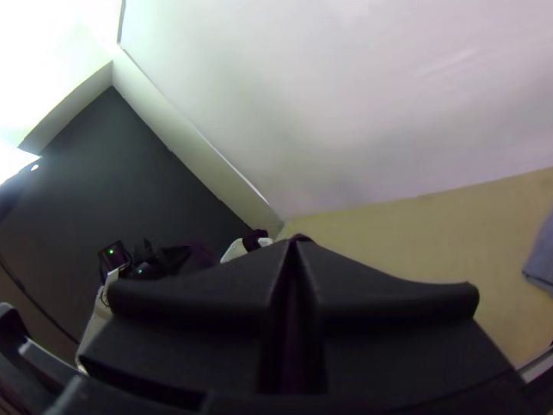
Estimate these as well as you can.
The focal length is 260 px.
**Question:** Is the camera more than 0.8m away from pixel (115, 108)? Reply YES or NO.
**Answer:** YES.

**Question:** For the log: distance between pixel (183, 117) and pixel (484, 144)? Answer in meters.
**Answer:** 1.30m.

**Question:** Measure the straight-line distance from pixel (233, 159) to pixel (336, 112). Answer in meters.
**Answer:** 0.70m.

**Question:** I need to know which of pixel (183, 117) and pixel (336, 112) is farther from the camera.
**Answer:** Pixel (183, 117).

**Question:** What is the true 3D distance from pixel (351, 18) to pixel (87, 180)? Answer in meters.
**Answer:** 1.74m.

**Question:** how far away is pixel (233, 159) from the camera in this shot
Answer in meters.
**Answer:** 1.29m.

